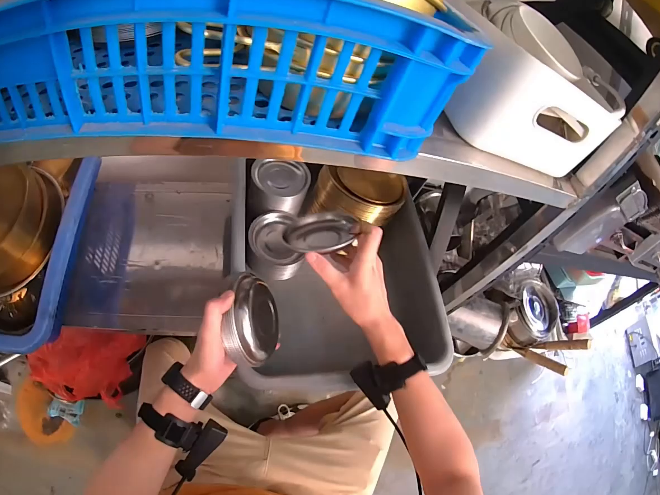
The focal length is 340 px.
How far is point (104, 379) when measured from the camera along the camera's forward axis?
2.176ft

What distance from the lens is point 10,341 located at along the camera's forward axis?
29.8 centimetres

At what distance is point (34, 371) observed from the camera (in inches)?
23.51

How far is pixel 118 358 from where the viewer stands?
0.68 metres

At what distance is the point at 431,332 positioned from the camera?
575mm

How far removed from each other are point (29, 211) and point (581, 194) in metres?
0.77

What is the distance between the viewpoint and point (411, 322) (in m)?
0.65

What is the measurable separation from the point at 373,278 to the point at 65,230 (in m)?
0.46

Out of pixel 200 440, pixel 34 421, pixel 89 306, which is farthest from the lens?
pixel 34 421

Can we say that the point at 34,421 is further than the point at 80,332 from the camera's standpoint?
Yes

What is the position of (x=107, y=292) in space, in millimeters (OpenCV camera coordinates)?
(-465, 91, 610)

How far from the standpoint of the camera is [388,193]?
0.67m

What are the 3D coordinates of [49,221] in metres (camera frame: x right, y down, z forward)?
(-0.477, -0.054, 0.446)

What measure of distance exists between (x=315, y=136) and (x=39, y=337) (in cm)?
43.8

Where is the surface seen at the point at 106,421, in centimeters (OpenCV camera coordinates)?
(-66.8, 53.3, 78.6)

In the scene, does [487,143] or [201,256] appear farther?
[201,256]

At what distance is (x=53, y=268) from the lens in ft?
1.23

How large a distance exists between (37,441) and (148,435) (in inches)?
35.94

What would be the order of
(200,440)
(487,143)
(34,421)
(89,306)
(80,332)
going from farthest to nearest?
(34,421)
(80,332)
(89,306)
(200,440)
(487,143)

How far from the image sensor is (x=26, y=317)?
389mm

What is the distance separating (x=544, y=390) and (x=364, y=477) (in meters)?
1.39

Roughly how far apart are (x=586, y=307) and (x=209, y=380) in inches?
63.37
